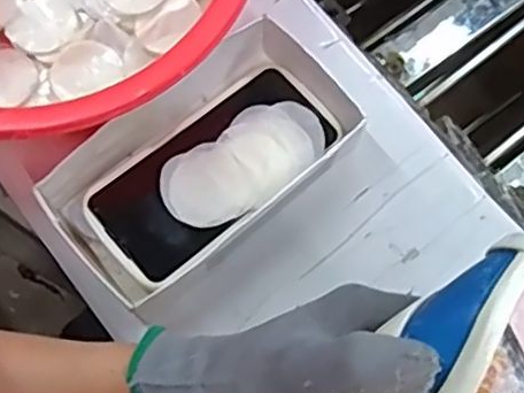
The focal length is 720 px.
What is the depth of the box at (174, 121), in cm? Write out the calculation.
Opposite edges: (86, 255), (319, 64)
Physical span ≈ 19.7 cm
Span in the image = √((319 − 86)² + (255 − 64)²) = 301 px
Distance from the camera = focal length × physical span ÷ span in the image = 720 × 19.7 ÷ 301 = 47.1 cm
